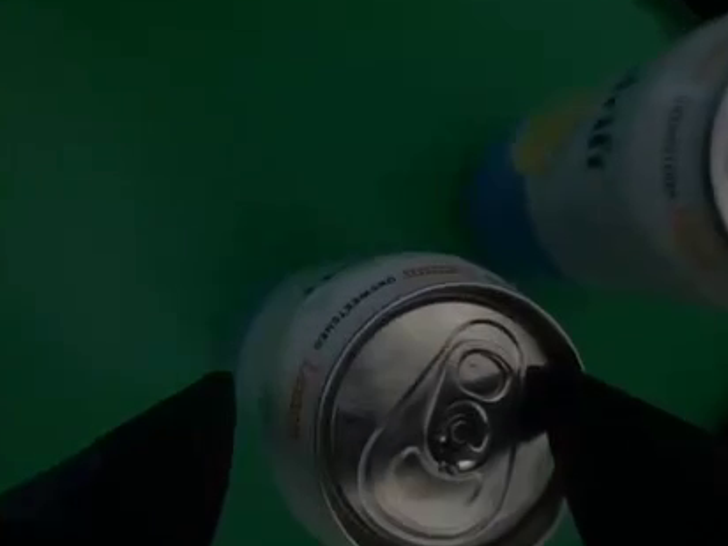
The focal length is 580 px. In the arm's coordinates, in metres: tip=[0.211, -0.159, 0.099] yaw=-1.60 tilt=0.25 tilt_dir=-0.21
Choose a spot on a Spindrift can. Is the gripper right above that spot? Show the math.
Spindrift can: pixel (394, 343)
Going straight down, the gripper lands at: (378, 392)
Gap right in the picture: about 0.003 m
Gap up in the picture: about 0.009 m
Picture right, in the arm's axes = (cos(yaw), sin(yaw)) = (cos(-1.60), sin(-1.60)) = (-0.029, -1.000)
Picture up, in the arm's axes = (-sin(yaw), cos(yaw)) = (1.000, -0.029)
Move = gap right * picture right + gap up * picture up = 0.003 * (-0.029, -1.000) + 0.009 * (1.000, -0.029) = (0.009, -0.003) m
Target = tip + move = (0.211, -0.159) + (0.009, -0.003) = (0.220, -0.162) m
Distance to move = sqrt(0.009^2 + (-0.003)^2) = 0.009 m
Lined up (within 0.02 m)? 0.009 < 0.02, so yes
